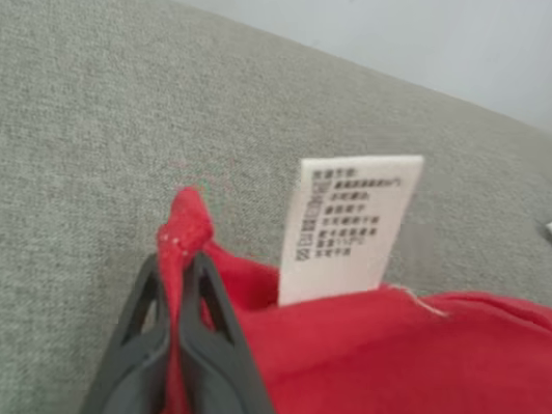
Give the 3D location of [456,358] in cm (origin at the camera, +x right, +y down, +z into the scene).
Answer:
(4.3, 3.7, 13.3)

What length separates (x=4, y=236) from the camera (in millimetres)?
100

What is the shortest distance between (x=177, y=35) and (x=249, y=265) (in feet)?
0.445

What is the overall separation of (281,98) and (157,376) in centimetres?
15.8

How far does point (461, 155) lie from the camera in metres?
0.270

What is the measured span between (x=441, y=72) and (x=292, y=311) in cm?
48.1

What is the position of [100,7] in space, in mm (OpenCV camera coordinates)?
(-71, -81, 197)

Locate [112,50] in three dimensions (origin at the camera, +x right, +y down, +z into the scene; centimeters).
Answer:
(-5.8, -5.6, 17.4)

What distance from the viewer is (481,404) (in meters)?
0.128

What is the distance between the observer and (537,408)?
0.450 ft

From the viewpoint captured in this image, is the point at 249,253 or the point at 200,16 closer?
the point at 249,253

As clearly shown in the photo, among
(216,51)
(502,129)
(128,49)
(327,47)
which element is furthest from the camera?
(327,47)

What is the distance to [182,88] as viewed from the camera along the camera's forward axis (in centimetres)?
17.8

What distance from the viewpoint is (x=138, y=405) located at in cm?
6.6

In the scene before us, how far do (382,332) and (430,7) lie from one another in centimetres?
42.6

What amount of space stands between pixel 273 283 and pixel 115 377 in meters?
0.054

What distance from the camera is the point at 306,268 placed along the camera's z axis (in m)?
0.113

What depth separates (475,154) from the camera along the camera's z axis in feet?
0.924

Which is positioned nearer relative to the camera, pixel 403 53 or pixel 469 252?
pixel 469 252

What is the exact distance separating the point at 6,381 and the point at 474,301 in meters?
0.125

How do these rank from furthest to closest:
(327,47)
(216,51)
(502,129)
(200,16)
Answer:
(327,47) > (502,129) > (200,16) > (216,51)

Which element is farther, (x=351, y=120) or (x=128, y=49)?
(x=351, y=120)

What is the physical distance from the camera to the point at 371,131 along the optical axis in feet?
0.771
